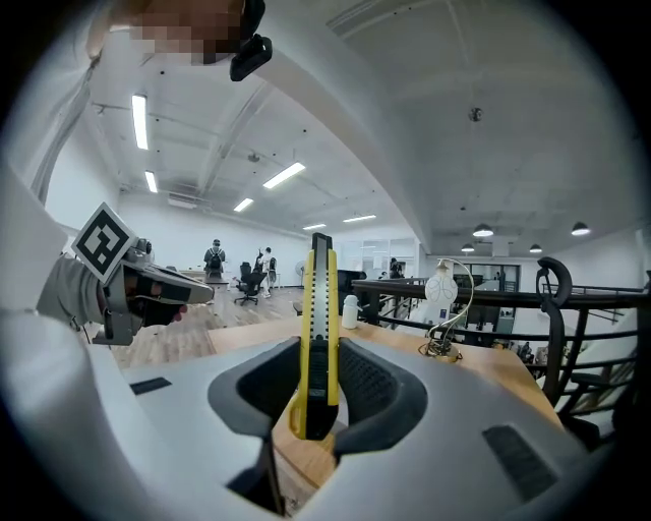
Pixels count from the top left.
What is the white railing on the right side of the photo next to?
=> The railing is black, not white; it's beside the wooden table.
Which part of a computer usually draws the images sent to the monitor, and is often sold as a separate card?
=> The graphics card (GPU)
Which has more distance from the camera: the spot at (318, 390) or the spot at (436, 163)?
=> Of the spot at (436, 163) and the spot at (318, 390), the camera is farther from the spot at (436, 163).
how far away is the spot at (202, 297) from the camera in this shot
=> Looking through the camera, the spot at (202, 297) is about 18 centimeters away.
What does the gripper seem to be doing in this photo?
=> Holding up a yellow and black cutter
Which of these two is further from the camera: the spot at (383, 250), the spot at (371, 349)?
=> Of the spot at (383, 250) and the spot at (371, 349), the more distant from the viewpoint is the spot at (383, 250).
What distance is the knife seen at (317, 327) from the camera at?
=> The image puts the knife seen at (317, 327) at a depth of 11 centimeters.
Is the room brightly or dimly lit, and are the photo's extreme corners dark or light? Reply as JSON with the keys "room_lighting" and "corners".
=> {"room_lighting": "bright", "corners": "dark"}
